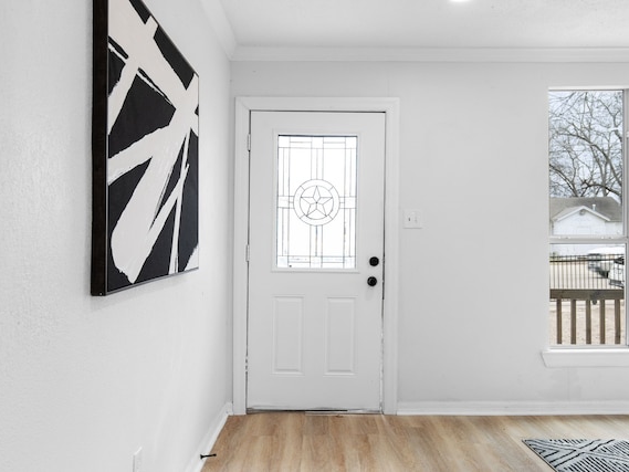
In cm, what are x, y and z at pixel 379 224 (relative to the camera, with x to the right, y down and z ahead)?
(42, -7, 325)

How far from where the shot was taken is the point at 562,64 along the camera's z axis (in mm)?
3279

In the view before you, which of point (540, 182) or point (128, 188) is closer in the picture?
point (128, 188)

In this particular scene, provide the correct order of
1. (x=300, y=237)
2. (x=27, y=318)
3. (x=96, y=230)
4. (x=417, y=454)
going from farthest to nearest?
(x=300, y=237) > (x=417, y=454) > (x=96, y=230) > (x=27, y=318)

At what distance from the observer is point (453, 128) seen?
10.7ft

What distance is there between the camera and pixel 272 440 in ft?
9.22

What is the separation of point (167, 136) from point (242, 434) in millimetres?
1836

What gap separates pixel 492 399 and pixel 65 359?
2.81 meters

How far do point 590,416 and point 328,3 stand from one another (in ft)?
9.59

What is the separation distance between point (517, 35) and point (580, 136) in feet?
2.73

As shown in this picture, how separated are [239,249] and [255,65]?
1.18 m

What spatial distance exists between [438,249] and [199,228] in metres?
1.59

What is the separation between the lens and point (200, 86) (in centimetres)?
246

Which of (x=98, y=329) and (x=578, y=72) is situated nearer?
(x=98, y=329)

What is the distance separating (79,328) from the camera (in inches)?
48.6

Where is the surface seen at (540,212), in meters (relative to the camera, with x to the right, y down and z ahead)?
(1.45, -0.15, 3.28)

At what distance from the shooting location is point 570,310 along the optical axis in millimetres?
3377

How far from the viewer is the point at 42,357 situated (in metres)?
1.07

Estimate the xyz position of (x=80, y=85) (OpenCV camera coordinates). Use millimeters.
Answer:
(-564, -362, 1226)

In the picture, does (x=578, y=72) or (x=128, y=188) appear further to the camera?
(x=578, y=72)

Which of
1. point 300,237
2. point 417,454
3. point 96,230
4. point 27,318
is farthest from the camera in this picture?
point 300,237

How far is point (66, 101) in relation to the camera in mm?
1164

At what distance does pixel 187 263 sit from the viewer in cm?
215
